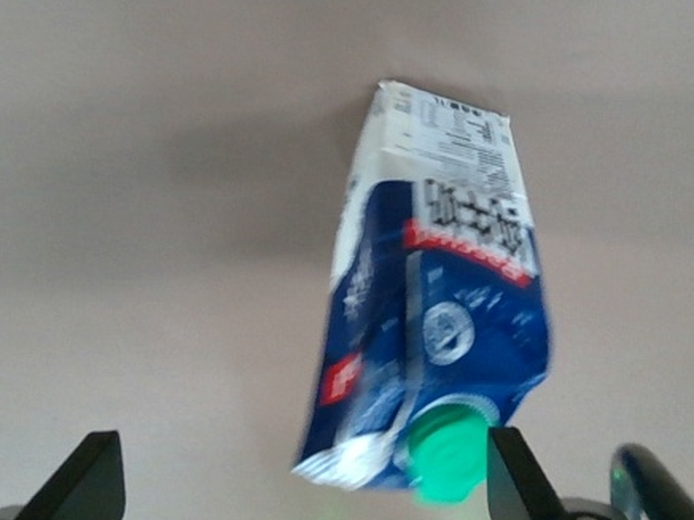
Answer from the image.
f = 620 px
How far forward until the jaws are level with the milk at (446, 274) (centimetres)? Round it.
4 cm
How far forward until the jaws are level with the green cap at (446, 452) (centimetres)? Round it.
3 cm
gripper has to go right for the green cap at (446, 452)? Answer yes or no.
yes
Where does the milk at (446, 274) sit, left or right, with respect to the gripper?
right
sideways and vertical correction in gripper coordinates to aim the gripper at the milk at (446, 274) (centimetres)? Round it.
right: 4 cm; up: 4 cm
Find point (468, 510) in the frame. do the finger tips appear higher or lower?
higher
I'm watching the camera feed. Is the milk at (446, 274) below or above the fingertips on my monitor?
above
